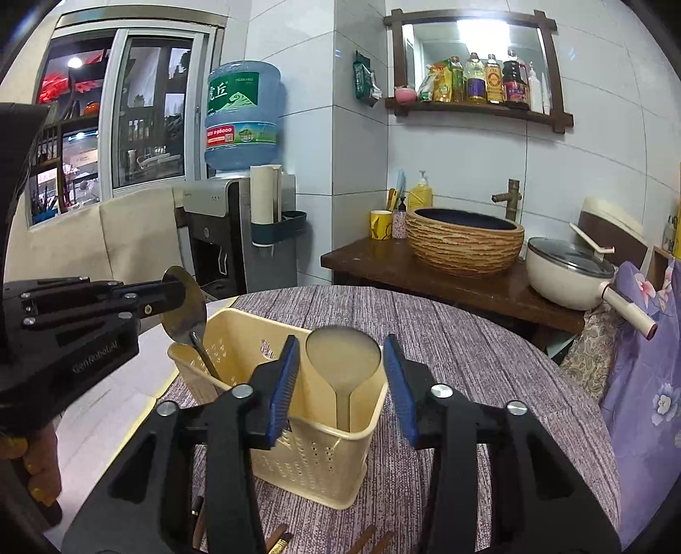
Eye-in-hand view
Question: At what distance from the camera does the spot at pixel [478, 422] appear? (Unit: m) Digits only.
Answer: 0.060

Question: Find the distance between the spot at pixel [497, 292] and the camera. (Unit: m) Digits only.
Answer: 0.569

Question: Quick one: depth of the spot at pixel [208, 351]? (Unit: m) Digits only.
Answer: 0.182

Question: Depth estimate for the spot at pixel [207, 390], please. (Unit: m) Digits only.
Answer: 0.139

